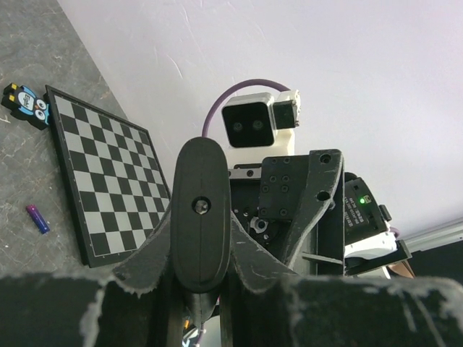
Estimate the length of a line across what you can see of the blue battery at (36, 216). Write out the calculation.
True size: about 4.3 cm
Edges: (29, 205), (47, 232)
Size in the image = sqrt((47 - 29)^2 + (232 - 205)^2) = 32 px
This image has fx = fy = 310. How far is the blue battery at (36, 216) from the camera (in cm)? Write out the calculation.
Depth = focal length * true size / size in the image = 310 * 4.3 / 32 = 41.7 cm
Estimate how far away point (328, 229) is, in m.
0.211
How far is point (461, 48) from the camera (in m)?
0.641
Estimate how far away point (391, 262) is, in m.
0.488
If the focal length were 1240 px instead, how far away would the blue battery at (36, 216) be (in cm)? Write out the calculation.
Depth = focal length * true size / size in the image = 1240 * 4.3 / 32 = 166.6 cm
